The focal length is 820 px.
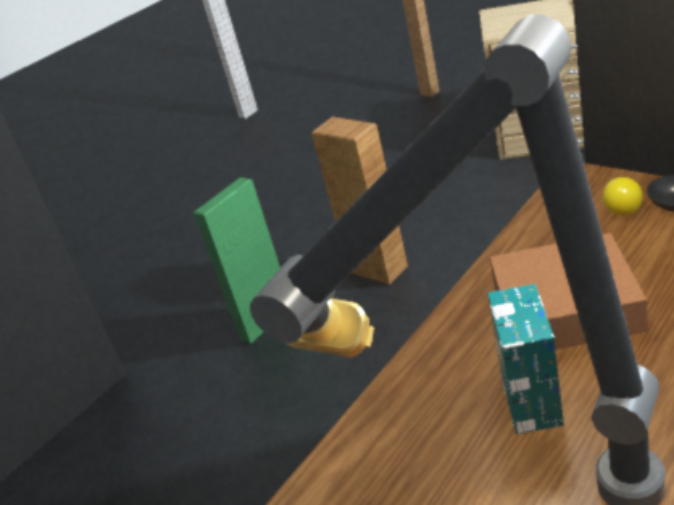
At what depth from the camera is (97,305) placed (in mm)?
2750

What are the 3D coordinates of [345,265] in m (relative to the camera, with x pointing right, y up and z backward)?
(0.009, -0.011, -0.782)

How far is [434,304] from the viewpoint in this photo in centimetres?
236.6

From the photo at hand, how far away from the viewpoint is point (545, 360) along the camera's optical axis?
1.009 m

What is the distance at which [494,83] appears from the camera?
2.290ft

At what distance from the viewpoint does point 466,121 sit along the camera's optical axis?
71.2cm

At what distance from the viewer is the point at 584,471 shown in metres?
1.013

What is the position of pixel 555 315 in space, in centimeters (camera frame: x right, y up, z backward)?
(30.8, -8.8, -115.3)

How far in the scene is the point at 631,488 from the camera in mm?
939

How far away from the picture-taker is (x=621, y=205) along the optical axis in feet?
4.471

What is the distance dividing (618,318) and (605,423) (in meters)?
0.135

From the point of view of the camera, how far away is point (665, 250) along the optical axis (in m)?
1.301

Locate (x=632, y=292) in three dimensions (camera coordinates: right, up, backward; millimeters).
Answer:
(421, -58, -1152)
